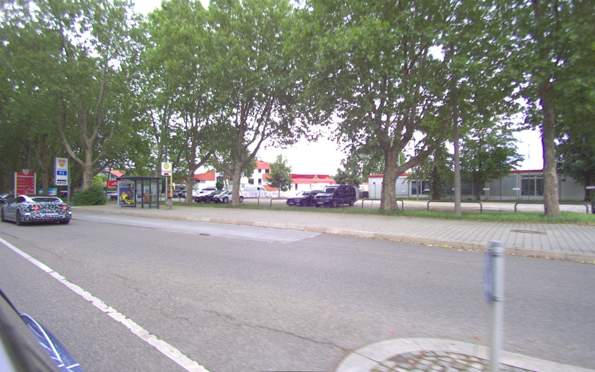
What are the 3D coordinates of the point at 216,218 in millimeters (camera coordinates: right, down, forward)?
(-3889, 1632, 15736)

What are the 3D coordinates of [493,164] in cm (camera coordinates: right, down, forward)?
(2001, -201, 3078)

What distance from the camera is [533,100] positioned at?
13.5m

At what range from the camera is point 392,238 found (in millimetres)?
10078

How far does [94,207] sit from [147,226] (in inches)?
588

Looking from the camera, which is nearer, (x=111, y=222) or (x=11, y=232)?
(x=11, y=232)

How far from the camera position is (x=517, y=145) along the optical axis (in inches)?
1279

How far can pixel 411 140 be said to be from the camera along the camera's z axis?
19823 mm

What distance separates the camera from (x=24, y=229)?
11436 mm

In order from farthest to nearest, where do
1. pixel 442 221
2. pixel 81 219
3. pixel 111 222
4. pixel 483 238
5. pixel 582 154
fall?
pixel 582 154
pixel 81 219
pixel 111 222
pixel 442 221
pixel 483 238

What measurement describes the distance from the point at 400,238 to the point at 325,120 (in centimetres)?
1287

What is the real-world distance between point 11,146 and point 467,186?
63.3m

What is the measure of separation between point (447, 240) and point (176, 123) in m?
30.6

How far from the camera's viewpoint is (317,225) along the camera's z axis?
12177 mm

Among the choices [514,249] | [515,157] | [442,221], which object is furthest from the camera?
[515,157]

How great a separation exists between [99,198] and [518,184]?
44.8 m

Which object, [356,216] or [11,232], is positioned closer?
[11,232]

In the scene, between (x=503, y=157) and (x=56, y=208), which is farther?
(x=503, y=157)

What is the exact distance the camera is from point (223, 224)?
1412 cm

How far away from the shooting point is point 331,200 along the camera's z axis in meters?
25.7

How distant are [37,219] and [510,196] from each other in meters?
42.0

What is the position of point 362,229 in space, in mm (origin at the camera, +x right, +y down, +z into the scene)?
(2452, 1545, 10920)

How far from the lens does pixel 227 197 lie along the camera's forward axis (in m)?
35.7
